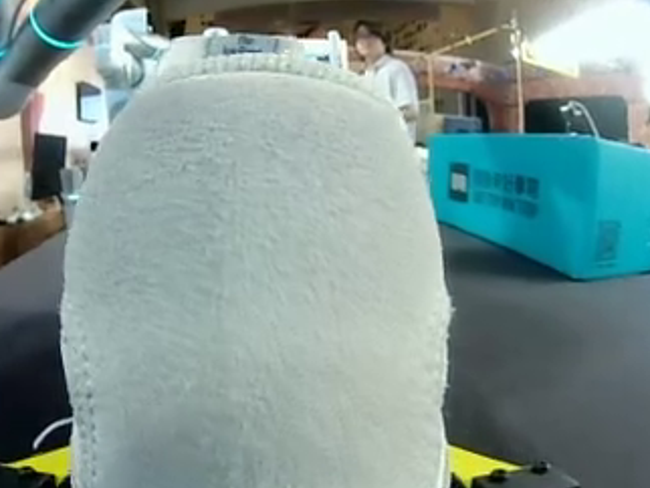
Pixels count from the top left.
What's the camera depth reading for point column 59, row 432? No need to be exact.
Maybe 6 in.
Depth of point column 529, row 400 from the viewer? No need to be exact.
Looks like 7 in.
Of the two, point column 430, row 37 and point column 511, row 247, which is closest to the camera?
It looks like point column 511, row 247 is nearer.
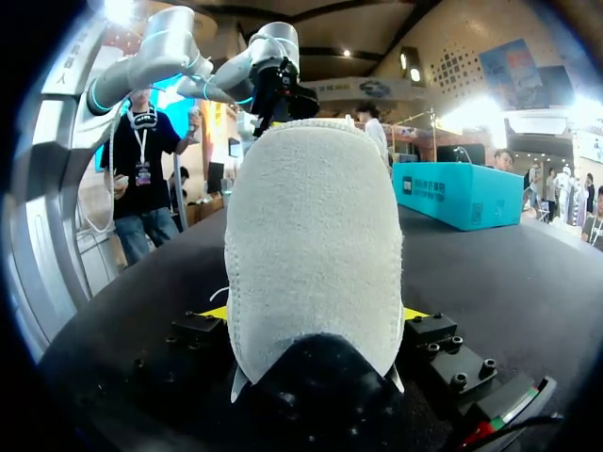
What's the camera depth reading for point column 167, row 270? No need to be exact.
Maybe 9 in.
Depth of point column 168, row 330 from the viewer? No need to be exact.
Looks like 5 in.
Of the two, point column 448, row 90 and point column 344, row 89, which is closest to the camera?
It looks like point column 448, row 90 is nearer.
